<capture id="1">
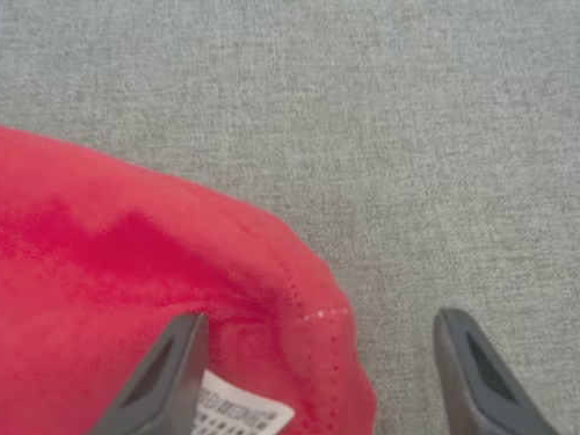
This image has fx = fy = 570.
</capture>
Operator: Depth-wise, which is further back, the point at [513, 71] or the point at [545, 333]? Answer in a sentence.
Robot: Checking the point at [513, 71] against the point at [545, 333], the farther from the camera turns out to be the point at [513, 71].
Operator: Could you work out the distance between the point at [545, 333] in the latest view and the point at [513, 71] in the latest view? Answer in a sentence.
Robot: The actual distance between the point at [545, 333] in the latest view and the point at [513, 71] in the latest view is close to 8.0 cm.
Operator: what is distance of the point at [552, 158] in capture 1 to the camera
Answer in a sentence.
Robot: Measured from the camera, the point at [552, 158] in capture 1 is 15.2 cm away.
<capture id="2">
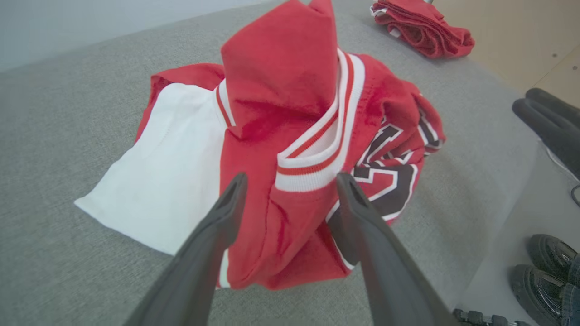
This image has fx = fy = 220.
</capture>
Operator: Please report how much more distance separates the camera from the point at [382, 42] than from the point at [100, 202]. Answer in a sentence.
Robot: Along the optical axis, the point at [382, 42] is offset behind the point at [100, 202] by 18.3 cm.
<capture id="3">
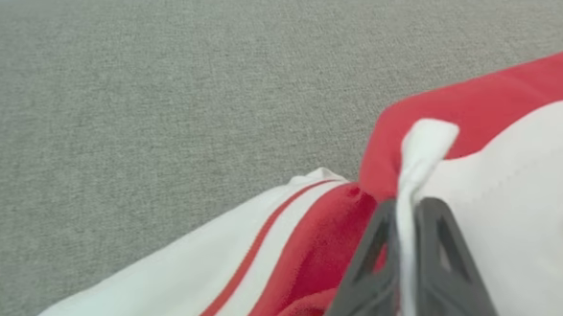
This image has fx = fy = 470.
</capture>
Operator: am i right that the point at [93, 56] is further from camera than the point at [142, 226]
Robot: yes
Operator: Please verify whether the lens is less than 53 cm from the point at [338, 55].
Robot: yes
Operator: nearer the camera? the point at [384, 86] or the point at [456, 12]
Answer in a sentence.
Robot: Looking at the point at [384, 86] and the point at [456, 12], the camera sits closer to the point at [384, 86].
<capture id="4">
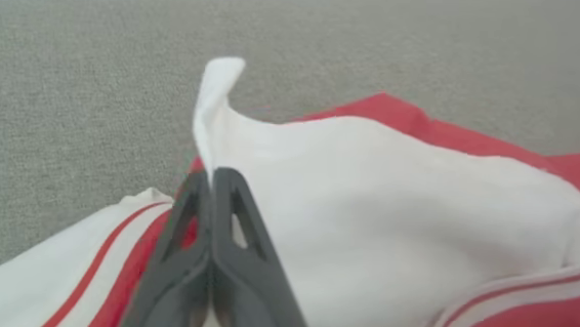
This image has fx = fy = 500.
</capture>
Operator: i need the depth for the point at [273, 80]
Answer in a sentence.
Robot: Measured from the camera, the point at [273, 80] is 29.4 cm away.
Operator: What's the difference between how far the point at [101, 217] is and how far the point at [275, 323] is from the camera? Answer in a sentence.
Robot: How much farther the point at [101, 217] is than the point at [275, 323] from the camera: 9.4 cm.
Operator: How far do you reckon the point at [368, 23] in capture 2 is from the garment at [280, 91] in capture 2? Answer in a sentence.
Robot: In the real scene, the point at [368, 23] in capture 2 and the garment at [280, 91] in capture 2 are separated by 34.3 cm, point to point.
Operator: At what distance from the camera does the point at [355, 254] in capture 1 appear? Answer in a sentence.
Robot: The camera is separated from the point at [355, 254] in capture 1 by 14.0 cm.
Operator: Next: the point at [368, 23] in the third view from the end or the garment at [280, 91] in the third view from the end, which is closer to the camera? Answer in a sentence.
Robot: Of the point at [368, 23] in the third view from the end and the garment at [280, 91] in the third view from the end, the shallower in depth is the garment at [280, 91] in the third view from the end.
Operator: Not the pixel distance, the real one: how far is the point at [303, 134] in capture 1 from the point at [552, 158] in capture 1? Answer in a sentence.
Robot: The real-world distance between the point at [303, 134] in capture 1 and the point at [552, 158] in capture 1 is approximately 6.8 cm.
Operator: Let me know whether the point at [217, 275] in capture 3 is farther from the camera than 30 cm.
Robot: no
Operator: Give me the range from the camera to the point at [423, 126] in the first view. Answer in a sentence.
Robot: In camera coordinates, the point at [423, 126] in the first view has a depth of 15.8 cm.
